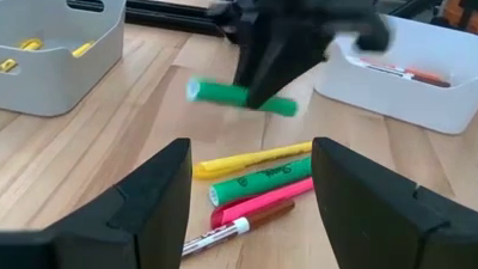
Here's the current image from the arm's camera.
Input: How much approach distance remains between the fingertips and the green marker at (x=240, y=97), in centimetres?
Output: 20.1 centimetres
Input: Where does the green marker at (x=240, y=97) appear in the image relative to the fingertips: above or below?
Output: above
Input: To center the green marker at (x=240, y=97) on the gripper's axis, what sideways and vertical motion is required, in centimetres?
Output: 0.7 centimetres to the right, 5.9 centimetres down
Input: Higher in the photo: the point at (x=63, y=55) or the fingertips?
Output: the point at (x=63, y=55)
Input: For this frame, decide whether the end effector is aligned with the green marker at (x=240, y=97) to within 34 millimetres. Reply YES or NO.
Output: NO
